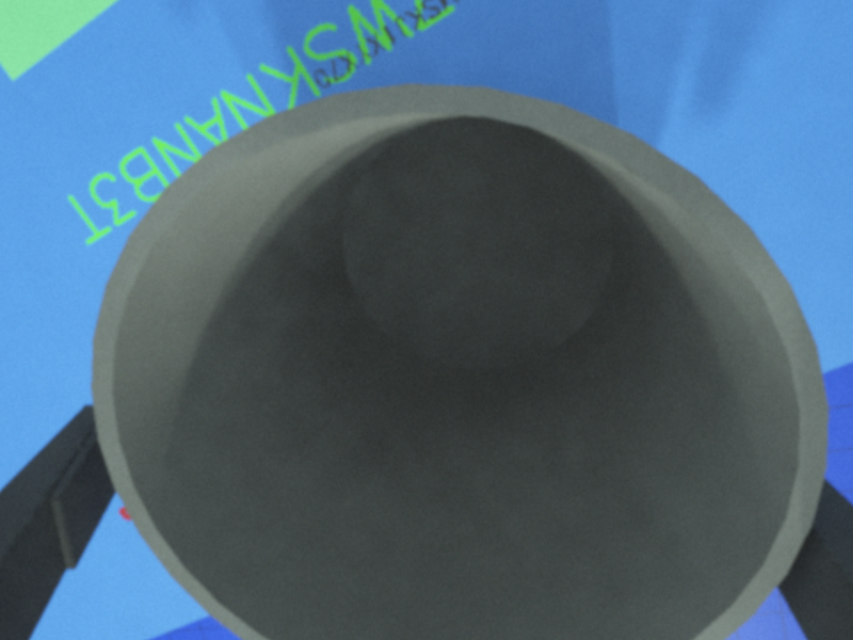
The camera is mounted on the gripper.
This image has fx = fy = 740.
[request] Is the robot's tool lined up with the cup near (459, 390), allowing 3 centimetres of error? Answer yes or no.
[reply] Yes.
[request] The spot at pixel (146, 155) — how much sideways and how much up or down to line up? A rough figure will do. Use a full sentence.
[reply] To aim the arm at the spot at pixel (146, 155), jog it 6 centimetres to the left and 3 centimetres up.
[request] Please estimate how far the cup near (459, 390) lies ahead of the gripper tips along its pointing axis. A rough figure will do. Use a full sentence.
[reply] In the gripper's forward direction, the gap from the tips to the cup near (459, 390) measures 4 centimetres.
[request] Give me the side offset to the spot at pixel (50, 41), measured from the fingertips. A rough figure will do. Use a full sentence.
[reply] To be in line with the spot at pixel (50, 41), the fingertips should slide 8 centimetres to the left.
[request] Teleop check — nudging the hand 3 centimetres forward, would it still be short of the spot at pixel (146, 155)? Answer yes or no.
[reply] Yes.
